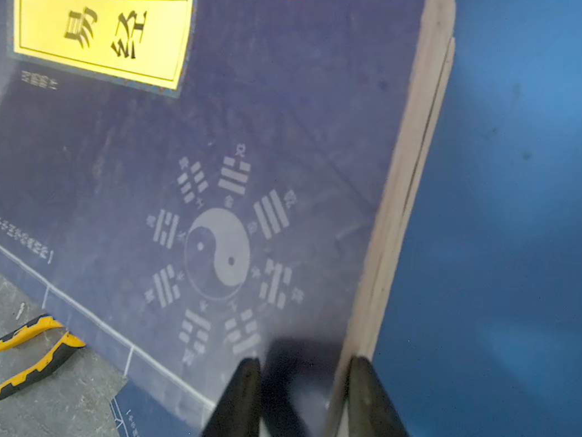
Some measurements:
(1) Which side should I shove the label at (116,33) from, right or left, so it slides out of the frame across the closer side edge?
Solution: right
(2) If the robot was trying to centre the label at (116,33), did its aim overshoot to the right?
Solution: yes
